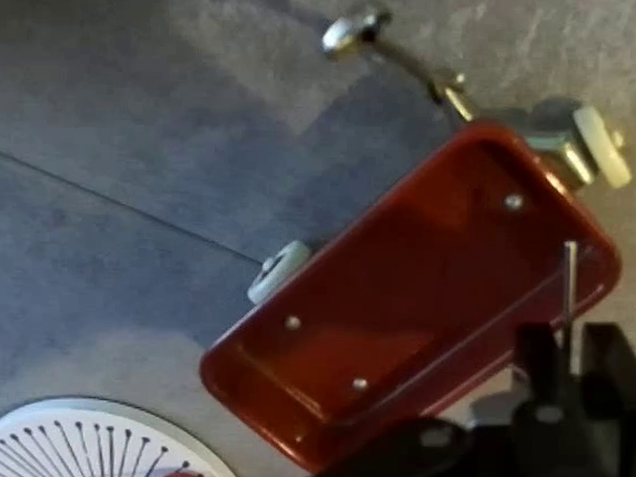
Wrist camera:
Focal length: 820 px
Prompt: Which is nearer to us in this shot, the point at (81, 140) or the red wagon near (410, 297)?
Response: The red wagon near (410, 297).

Prompt: Who's closer to the camera, the point at (151, 7) or the point at (23, 271)?
Response: The point at (151, 7).

Prompt: Need the closer of the point at (229, 350) and the point at (1, 336) to the camera.
Response: The point at (229, 350).

